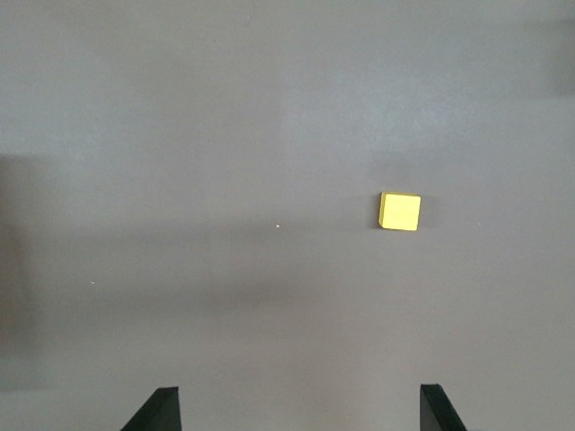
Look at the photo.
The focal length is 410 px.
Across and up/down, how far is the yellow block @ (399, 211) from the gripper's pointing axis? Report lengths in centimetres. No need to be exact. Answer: right 12 cm and up 6 cm
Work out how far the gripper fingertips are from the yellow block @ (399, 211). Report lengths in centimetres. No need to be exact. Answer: approx. 45 cm
